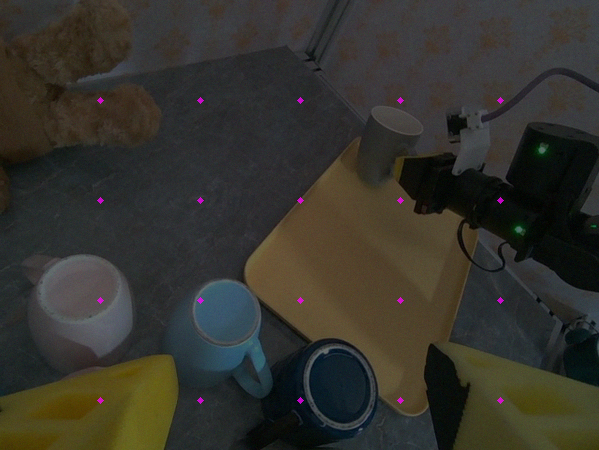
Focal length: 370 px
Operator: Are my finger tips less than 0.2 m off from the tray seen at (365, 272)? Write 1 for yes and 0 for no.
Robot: 0
